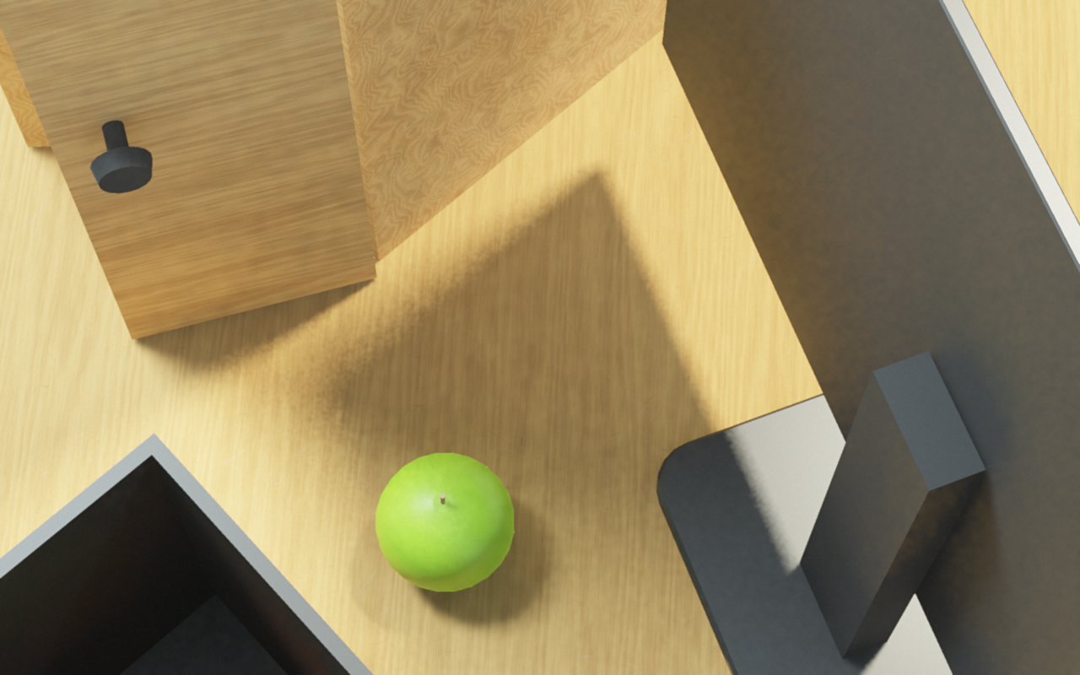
Behind the surface at column 268, row 121, at a greater camera distance, sits the surface at column 240, row 435, by 15.9 cm.
Behind the surface at column 1023, row 626, at a greater camera distance, sits the surface at column 461, row 39, by 17.7 cm.
The surface at column 750, row 63 appears at a camera distance of 105.1 cm.
Measured from the camera, the surface at column 455, row 573 is 113.9 cm away.
The depth at the surface at column 827, row 330 is 107.9 cm.
The distance of the surface at column 461, row 39 from the surface at column 268, row 121 is about 11.7 cm.
